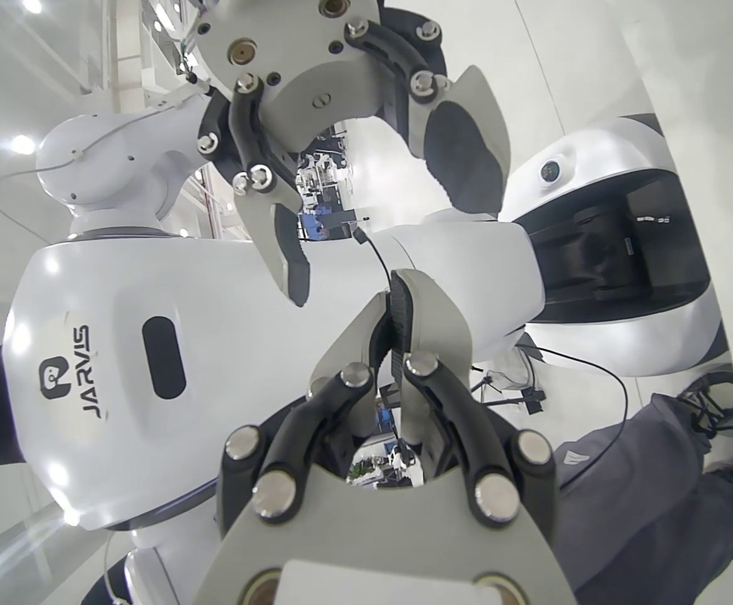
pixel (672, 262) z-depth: 50.7cm.
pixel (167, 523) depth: 30.2cm.
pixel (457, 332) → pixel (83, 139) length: 42.8cm.
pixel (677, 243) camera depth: 49.2cm.
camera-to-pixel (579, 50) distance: 91.1cm.
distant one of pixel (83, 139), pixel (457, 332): Pixel (83, 139).
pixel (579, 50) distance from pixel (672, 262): 89.5cm.
